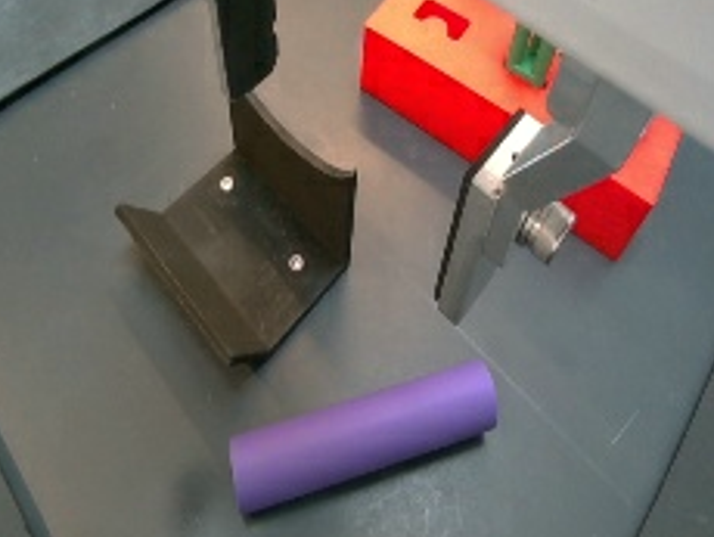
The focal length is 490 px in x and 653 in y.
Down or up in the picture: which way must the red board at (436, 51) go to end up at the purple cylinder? Down.
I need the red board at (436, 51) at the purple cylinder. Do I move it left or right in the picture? Left.
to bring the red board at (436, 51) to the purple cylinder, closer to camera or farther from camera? Closer.
